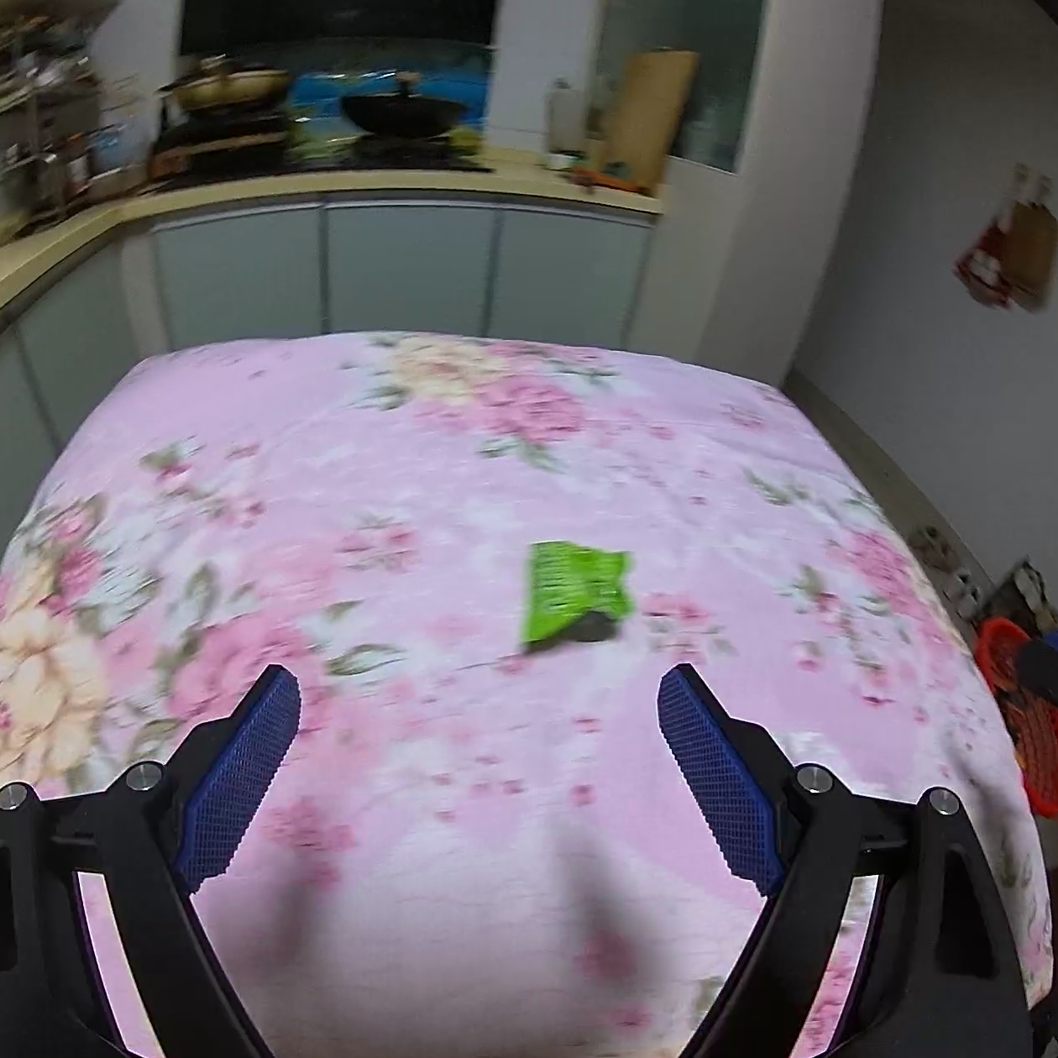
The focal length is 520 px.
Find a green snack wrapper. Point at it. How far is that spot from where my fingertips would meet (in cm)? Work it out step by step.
Where the fingertips would meet: pixel (473, 672), depth ≈ 13.1 cm
Green snack wrapper: pixel (576, 580), depth ≈ 23.3 cm
Forward = object depth - fingertip depth = 23.3 - 13.1 = 10.2 cm
Right of the fingertips ≈ 4.7 cm
Down from the fingertips ≈ -1.5 cm
Straight-line distance = √(forward² + right² + down²) = √(10.2² + 4.7² + (-1.5)²) = 11.3 cm
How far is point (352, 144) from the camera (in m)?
1.062
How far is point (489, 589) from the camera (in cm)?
25.7
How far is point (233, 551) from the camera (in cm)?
25.1
